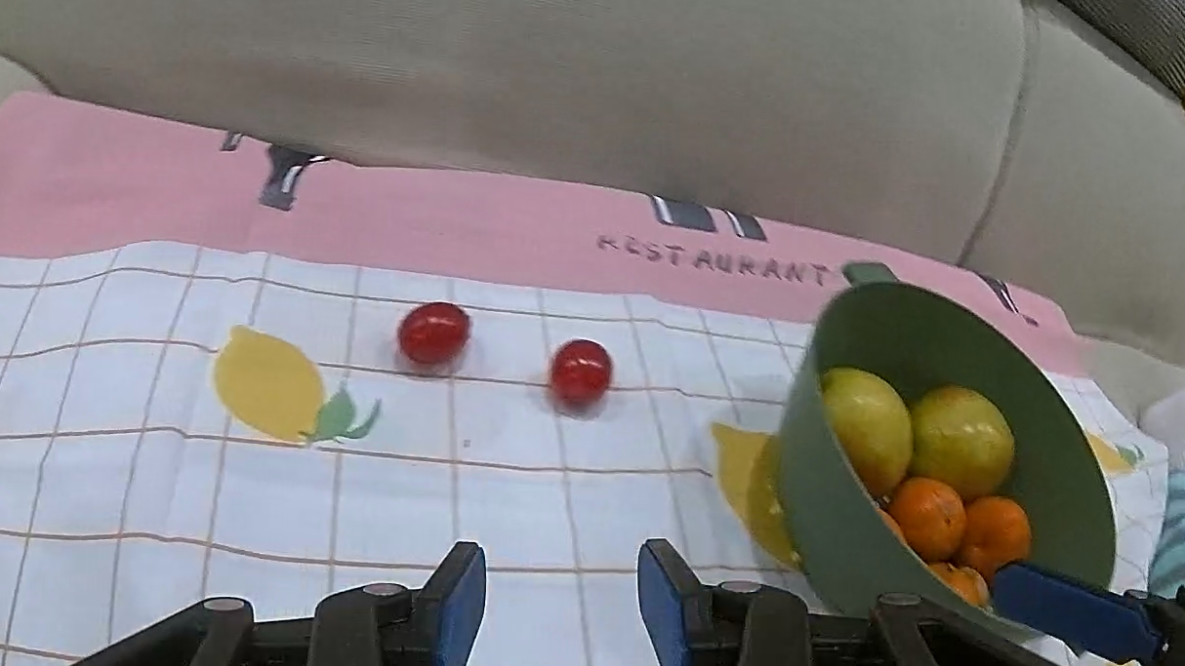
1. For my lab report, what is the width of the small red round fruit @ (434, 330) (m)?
Approx. 0.033 metres.
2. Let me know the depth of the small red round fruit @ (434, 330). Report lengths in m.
Approx. 0.325 metres.
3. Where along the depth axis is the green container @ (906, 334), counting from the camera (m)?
Approx. 0.365 metres.
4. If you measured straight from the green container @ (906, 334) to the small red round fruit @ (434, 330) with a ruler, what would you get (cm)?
Approx. 24.8 centimetres.
